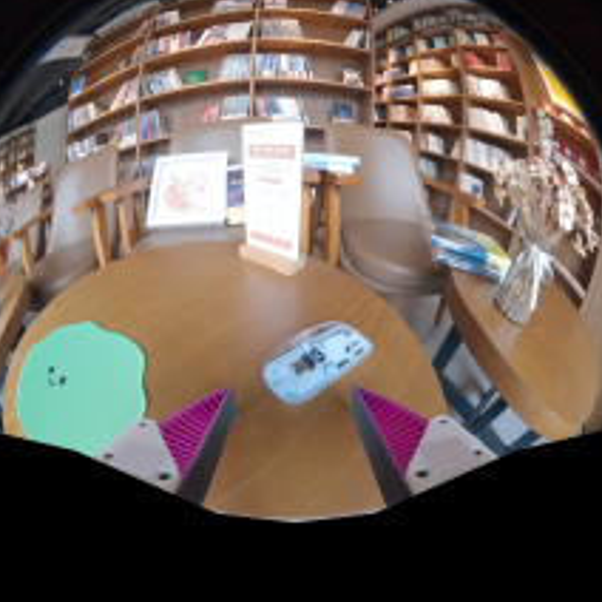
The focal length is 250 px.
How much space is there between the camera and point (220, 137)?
0.785 meters

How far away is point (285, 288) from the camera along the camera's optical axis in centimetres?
34.2

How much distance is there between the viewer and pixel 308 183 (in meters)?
0.630

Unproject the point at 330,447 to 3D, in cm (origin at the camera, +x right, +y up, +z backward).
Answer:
(2.4, -11.7, -17.3)

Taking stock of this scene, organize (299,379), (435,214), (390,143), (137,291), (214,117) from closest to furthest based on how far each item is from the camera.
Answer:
(299,379) < (137,291) < (390,143) < (214,117) < (435,214)

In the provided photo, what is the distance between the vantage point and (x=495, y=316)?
316 mm

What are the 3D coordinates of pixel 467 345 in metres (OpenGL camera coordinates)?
(0.264, -0.071, -0.325)

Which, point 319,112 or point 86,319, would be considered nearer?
point 86,319

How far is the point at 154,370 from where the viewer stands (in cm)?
21.4

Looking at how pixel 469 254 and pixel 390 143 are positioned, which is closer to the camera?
pixel 469 254

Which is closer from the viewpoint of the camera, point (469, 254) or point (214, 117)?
point (469, 254)

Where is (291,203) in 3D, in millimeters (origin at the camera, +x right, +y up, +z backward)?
(-13, 133, -319)

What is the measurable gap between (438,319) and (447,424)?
4.003 ft

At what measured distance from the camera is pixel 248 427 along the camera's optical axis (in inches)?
7.19

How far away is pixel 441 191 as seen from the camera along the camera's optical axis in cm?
230.0

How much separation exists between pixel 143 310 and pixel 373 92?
2.008 meters

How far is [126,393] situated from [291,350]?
17.5 cm

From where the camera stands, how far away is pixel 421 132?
216.7cm

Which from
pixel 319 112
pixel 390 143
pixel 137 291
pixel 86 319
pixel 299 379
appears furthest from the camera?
pixel 319 112

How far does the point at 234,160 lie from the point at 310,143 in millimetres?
1220

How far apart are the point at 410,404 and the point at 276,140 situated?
0.344 metres

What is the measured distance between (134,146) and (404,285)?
207.4 centimetres

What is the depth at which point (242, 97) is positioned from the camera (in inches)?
49.94
